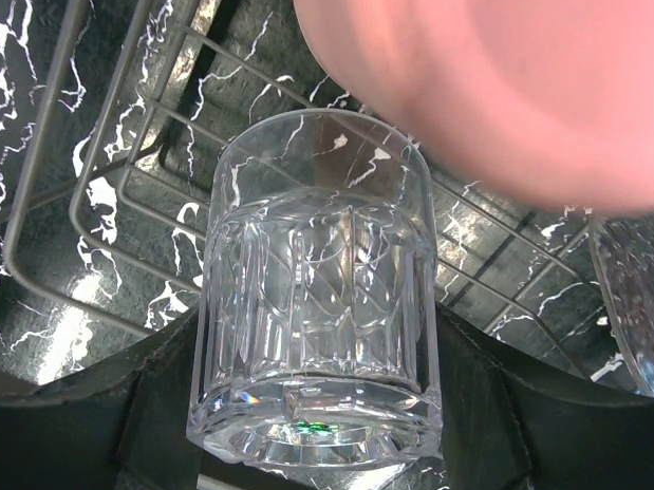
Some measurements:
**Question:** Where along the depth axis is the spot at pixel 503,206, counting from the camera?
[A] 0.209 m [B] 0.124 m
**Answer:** A

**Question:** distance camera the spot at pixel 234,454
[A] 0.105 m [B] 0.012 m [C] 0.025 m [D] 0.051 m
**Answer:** A

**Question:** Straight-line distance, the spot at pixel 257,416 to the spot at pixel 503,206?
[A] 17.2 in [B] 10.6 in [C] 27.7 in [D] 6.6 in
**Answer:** D

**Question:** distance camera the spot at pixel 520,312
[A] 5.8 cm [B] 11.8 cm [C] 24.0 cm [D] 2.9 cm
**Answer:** C

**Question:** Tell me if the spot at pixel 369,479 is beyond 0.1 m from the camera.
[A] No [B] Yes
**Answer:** B

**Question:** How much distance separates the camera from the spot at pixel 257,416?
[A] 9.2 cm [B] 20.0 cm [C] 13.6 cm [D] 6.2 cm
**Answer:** A

